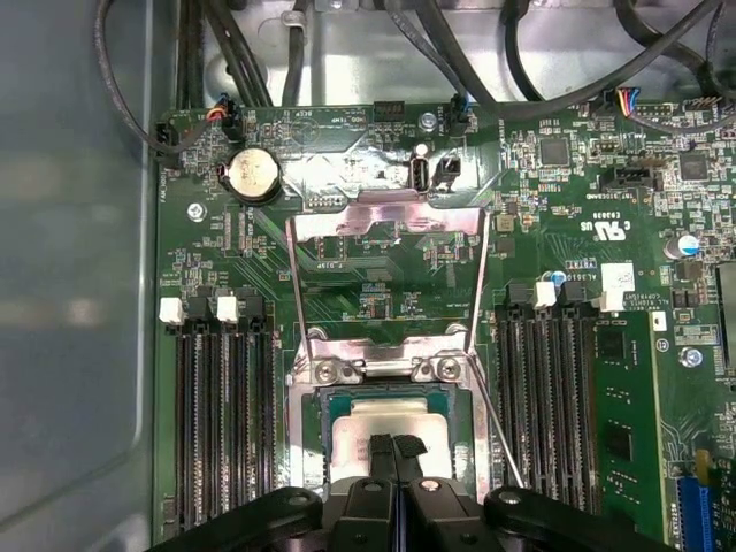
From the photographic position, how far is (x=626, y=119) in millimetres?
189

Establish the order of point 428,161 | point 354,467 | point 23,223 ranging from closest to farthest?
point 23,223 < point 354,467 < point 428,161

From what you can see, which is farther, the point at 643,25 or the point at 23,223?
the point at 643,25

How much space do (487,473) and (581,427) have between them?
0.131 feet

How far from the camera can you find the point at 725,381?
17.8 cm

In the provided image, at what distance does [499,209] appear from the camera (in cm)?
18.5

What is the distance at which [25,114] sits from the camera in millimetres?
115

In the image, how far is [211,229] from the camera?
183mm

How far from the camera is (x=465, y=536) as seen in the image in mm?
86

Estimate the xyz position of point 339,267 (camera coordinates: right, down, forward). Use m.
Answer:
(-0.010, -0.005, 0.182)

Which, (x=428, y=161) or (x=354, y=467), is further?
(x=428, y=161)

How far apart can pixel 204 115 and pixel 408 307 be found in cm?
11.5

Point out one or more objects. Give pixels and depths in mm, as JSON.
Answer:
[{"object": "coin battery", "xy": [252, 176], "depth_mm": 179}, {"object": "cpu cover", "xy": [384, 217], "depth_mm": 178}, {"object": "thin locking lever", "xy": [507, 452], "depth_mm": 173}]

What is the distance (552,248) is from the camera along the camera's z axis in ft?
0.601

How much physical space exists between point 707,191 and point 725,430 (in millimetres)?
96

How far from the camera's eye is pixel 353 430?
16.5 cm

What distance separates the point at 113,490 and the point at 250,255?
0.094m

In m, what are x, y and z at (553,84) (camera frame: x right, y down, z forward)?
(0.085, -0.089, 0.204)
